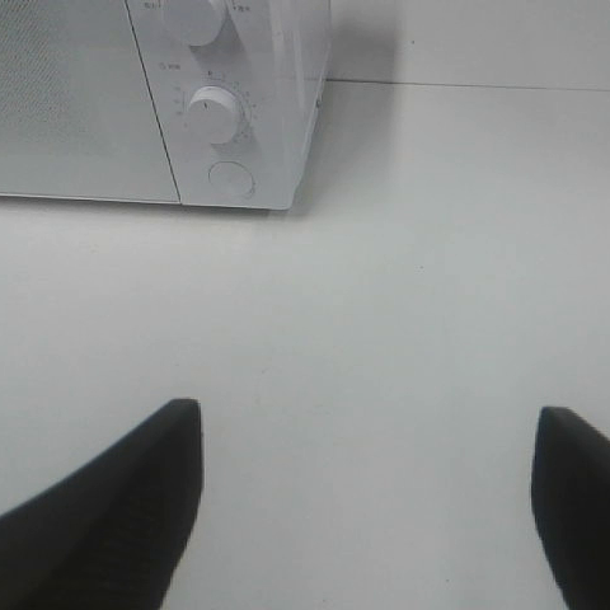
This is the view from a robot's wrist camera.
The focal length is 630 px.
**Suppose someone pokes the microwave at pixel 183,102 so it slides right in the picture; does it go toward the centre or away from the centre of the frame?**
toward the centre

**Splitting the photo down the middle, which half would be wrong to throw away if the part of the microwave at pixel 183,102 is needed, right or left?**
left

